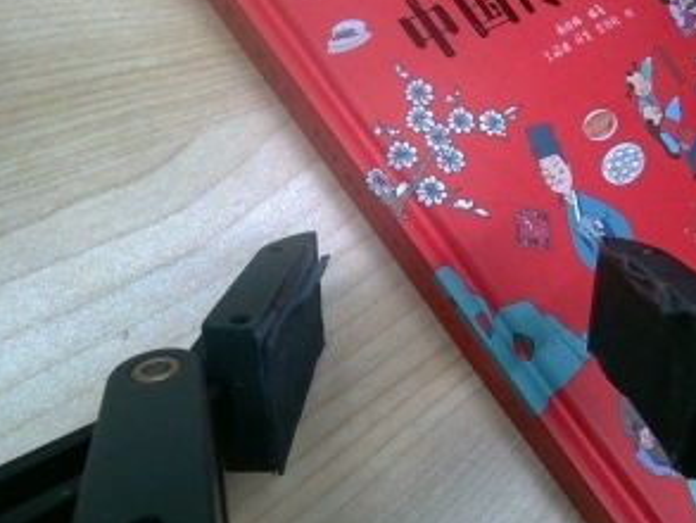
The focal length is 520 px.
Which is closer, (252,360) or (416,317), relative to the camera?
(252,360)

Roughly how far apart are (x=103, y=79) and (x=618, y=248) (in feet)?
0.356

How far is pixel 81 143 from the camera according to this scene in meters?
0.110

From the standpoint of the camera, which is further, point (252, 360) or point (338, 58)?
point (338, 58)

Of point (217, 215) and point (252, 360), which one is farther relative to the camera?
point (217, 215)

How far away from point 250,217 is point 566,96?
0.084m

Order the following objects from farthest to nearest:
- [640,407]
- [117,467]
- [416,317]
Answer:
[416,317] → [640,407] → [117,467]

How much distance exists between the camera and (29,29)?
11.4 cm

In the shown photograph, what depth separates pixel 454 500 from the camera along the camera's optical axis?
10.8cm

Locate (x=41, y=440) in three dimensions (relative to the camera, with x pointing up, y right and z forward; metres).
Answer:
(-0.031, -0.052, 0.094)

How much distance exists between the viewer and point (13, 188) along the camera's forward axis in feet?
0.344

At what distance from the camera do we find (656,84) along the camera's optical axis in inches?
5.71

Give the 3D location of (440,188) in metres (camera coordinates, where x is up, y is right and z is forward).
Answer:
(0.014, 0.019, 0.101)

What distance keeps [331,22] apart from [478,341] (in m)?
0.071

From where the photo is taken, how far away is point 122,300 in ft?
0.340

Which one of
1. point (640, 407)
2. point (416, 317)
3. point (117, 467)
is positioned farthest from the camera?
point (416, 317)

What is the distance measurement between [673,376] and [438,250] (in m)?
0.045

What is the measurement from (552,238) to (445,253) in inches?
1.05

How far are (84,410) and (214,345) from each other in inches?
1.79

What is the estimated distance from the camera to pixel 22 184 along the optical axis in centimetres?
10.5

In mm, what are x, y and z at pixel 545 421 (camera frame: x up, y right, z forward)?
(-30, 37, 93)

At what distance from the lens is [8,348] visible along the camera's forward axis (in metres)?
0.097

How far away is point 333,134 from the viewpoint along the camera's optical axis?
10.0 centimetres
